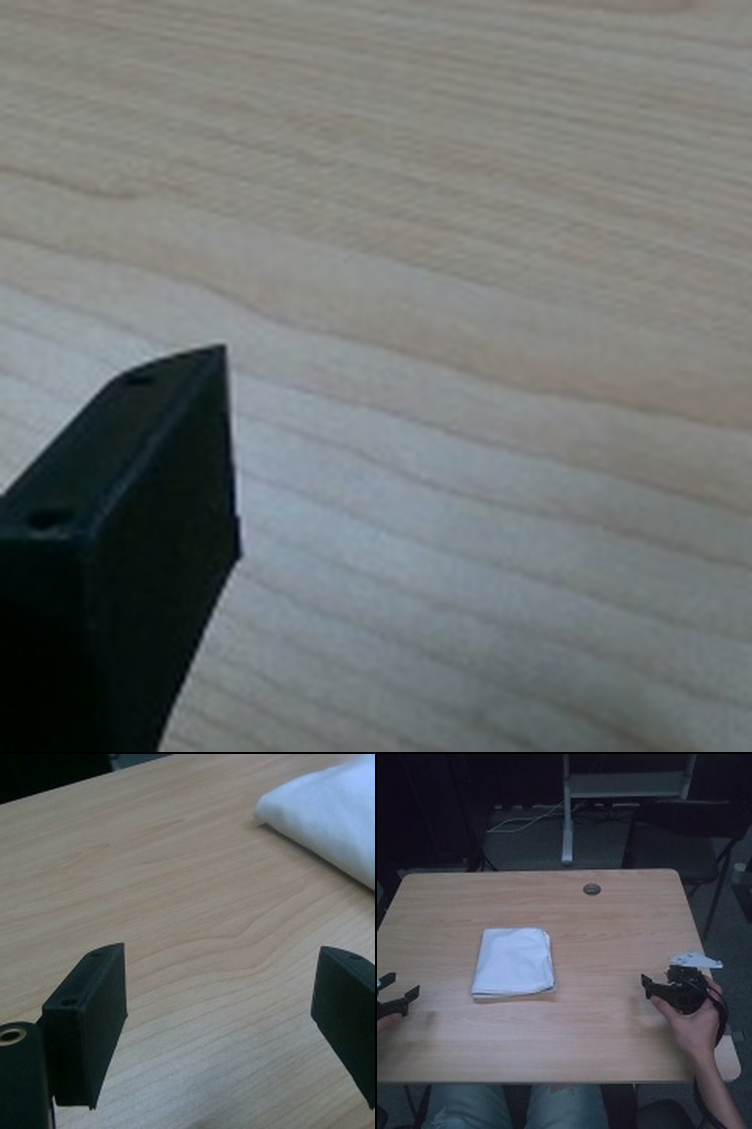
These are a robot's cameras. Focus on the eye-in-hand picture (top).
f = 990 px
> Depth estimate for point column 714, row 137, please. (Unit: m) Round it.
Roughly 0.19 m
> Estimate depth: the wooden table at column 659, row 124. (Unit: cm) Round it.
Roughly 19 cm
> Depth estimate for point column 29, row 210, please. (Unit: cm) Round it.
Roughly 19 cm
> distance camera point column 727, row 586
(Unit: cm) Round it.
Roughly 13 cm
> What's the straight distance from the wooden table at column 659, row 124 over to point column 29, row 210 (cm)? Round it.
Roughly 12 cm
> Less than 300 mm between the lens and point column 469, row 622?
Yes
